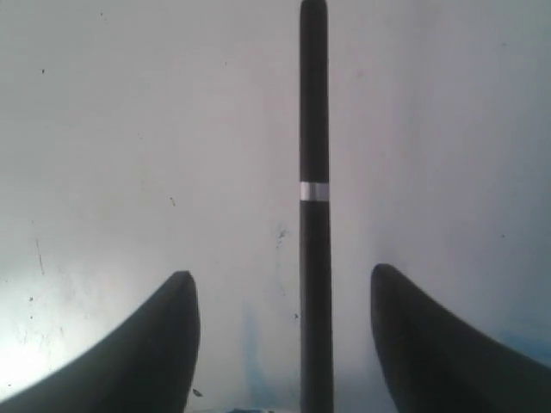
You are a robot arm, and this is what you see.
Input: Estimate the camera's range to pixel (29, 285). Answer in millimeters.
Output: 310
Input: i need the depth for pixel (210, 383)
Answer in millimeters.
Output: 207
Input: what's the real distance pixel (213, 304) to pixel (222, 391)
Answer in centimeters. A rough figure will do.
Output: 4
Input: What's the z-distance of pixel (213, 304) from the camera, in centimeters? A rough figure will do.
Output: 21
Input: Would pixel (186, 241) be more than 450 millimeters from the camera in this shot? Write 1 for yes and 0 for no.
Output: 0
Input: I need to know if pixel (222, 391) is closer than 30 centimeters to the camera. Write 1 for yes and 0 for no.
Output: 1
